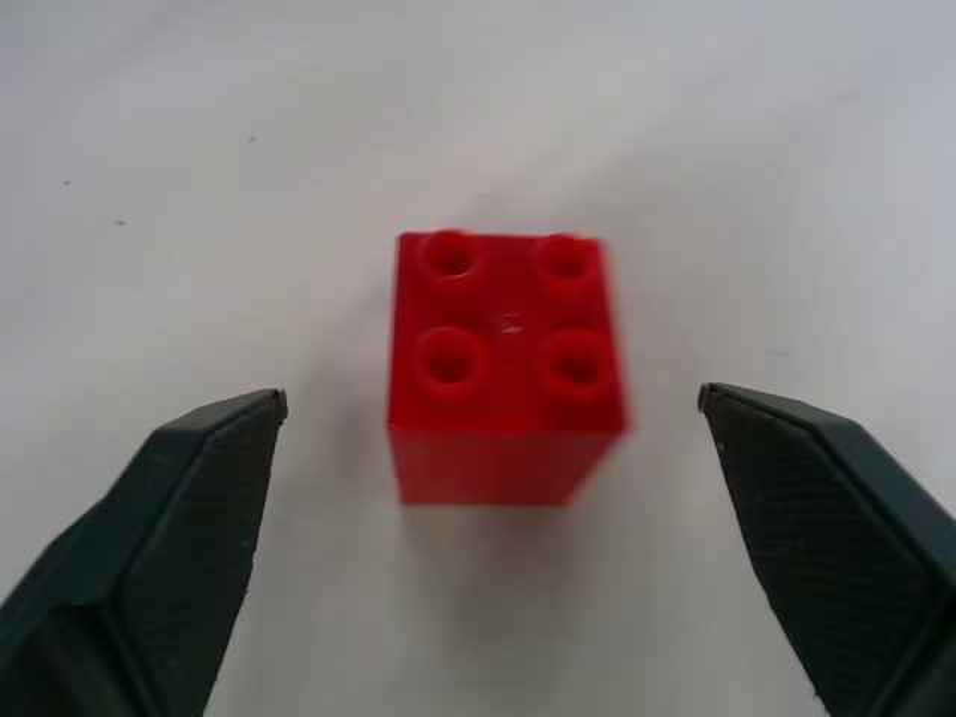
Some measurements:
More than 1 cm wide: is that true of the red cube? Yes or no?

yes

Estimate the physical length of the red cube from the picture. Report lengths in cm. Digits only.

4.9

Work out how far the red cube is from the camera's viewpoint. Report lengths in cm. Digits only.

8.7

